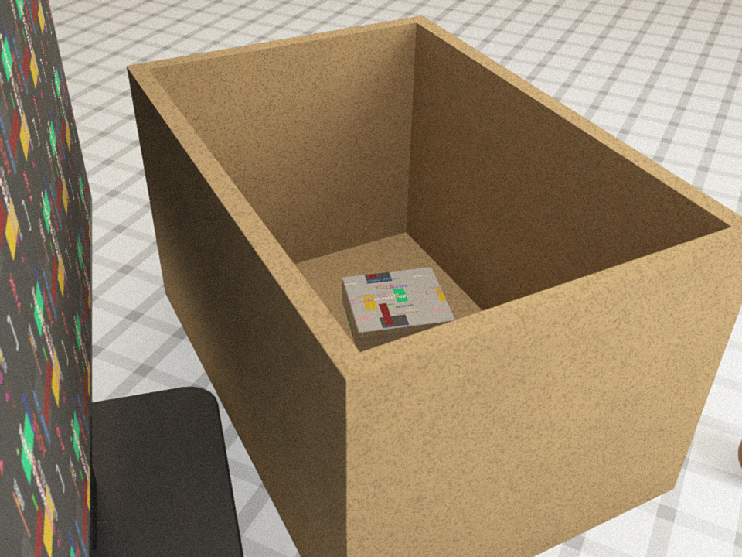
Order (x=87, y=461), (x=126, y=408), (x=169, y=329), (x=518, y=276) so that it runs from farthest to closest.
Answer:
(x=169, y=329) > (x=518, y=276) > (x=126, y=408) > (x=87, y=461)

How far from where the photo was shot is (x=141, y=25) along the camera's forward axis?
1300 mm

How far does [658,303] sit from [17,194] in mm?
329

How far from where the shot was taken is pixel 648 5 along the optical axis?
141.0cm

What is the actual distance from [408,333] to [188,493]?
22.2 centimetres

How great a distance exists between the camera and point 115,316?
2.397 feet

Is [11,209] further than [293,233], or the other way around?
[293,233]

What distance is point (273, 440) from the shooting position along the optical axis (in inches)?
20.37

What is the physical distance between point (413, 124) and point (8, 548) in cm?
56.4

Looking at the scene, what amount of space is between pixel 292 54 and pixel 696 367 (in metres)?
0.391

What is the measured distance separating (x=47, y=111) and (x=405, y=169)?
357 mm

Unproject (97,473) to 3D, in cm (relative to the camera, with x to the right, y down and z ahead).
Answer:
(-19.2, 13.7, 57.9)

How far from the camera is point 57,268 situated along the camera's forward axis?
0.473 metres

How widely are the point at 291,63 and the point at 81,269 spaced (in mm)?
239

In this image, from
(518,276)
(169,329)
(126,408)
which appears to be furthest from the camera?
(169,329)

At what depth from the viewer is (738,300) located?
48.2 centimetres

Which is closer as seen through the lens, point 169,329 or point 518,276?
point 518,276

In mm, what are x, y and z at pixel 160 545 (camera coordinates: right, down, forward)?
(-136, 173, 533)

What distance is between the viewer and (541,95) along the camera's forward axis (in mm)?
594

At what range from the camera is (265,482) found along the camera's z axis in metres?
0.577

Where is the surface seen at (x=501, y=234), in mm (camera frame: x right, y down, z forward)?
(107, -36, 678)

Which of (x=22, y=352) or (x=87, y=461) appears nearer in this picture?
(x=22, y=352)

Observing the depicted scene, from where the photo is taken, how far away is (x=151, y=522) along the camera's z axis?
1.795 ft
